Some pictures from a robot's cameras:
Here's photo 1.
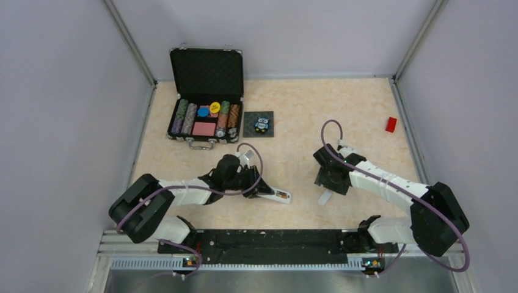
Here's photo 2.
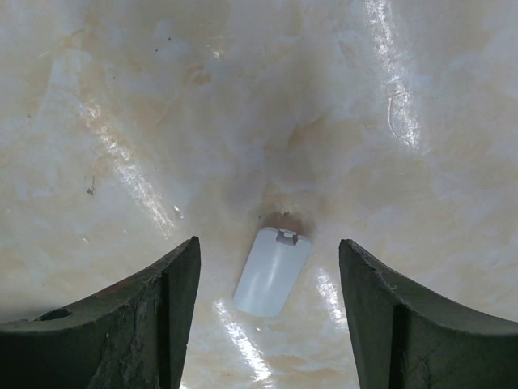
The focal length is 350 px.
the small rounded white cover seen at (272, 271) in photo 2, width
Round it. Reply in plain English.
The physical width of the small rounded white cover seen at (272, 271) in photo 2 comes out to 3 centimetres.
